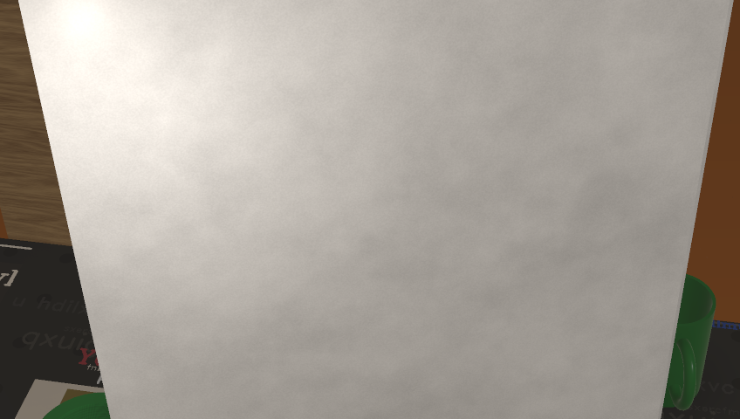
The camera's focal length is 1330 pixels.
The distance between the camera and point (x=78, y=214) comes out to 56cm.
The Euclidean distance from point (x=695, y=89) to point (x=729, y=312) measures 201cm.
In this image, the depth of point (x=720, y=313) is roughly 252cm.
The photo places point (x=8, y=30) at a depth of 225cm.
From the viewpoint of this photo, point (x=496, y=81) is 57cm away.
Point (x=729, y=312) has a depth from the camera of 252cm.
From the lens, point (x=674, y=367) is about 111cm away.
Point (x=695, y=89) appears at a camera distance of 60cm.
